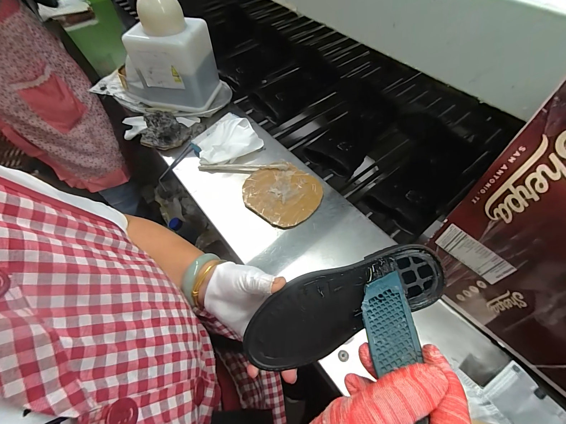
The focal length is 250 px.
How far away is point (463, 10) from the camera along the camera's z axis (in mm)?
240

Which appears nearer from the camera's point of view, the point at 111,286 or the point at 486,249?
the point at 111,286

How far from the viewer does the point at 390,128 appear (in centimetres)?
65.6

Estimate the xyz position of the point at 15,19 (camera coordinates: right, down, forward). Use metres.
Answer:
(-0.701, -0.504, 0.664)

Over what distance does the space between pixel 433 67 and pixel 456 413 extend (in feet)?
1.044

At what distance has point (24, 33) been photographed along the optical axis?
681 millimetres

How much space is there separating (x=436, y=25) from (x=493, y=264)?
279 mm

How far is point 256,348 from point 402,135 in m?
0.642

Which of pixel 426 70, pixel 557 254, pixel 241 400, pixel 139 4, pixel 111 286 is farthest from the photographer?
pixel 139 4

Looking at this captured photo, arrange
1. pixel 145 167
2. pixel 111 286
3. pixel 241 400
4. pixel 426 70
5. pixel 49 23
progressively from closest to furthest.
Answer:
pixel 111 286 < pixel 426 70 < pixel 241 400 < pixel 49 23 < pixel 145 167

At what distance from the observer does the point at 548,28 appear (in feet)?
0.668

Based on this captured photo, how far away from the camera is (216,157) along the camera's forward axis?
0.561 m

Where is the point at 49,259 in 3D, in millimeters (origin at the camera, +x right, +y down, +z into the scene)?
(-180, 37, 196)

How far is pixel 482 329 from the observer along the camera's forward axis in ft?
1.242

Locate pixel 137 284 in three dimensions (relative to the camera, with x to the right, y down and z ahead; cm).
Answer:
(-14.0, 7.0, 24.3)

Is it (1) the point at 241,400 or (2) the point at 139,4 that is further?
(2) the point at 139,4

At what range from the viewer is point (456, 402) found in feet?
0.463

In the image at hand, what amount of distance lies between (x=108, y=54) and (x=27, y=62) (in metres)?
0.678

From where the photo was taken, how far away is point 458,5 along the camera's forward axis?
9.42 inches

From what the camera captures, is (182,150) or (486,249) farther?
(182,150)

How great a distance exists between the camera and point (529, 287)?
0.939 ft

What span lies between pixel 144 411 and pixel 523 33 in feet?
1.465

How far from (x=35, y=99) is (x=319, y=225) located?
877 mm
